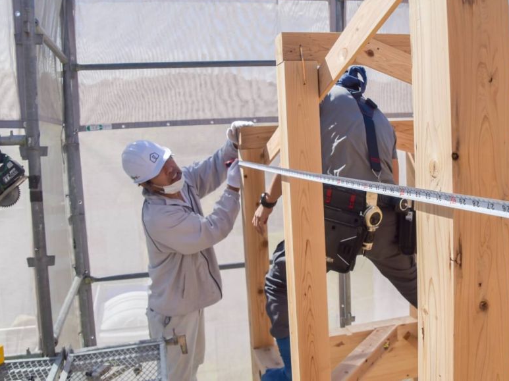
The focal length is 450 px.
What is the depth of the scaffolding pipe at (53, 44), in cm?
329.1
